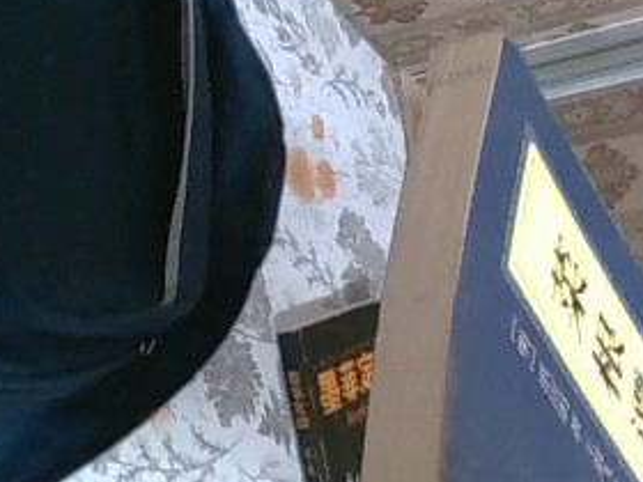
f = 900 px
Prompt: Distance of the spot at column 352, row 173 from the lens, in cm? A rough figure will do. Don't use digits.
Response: Seventy-one centimetres

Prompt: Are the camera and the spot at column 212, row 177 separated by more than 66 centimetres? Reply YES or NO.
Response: NO

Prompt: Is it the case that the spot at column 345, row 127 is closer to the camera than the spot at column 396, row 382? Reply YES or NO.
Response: NO

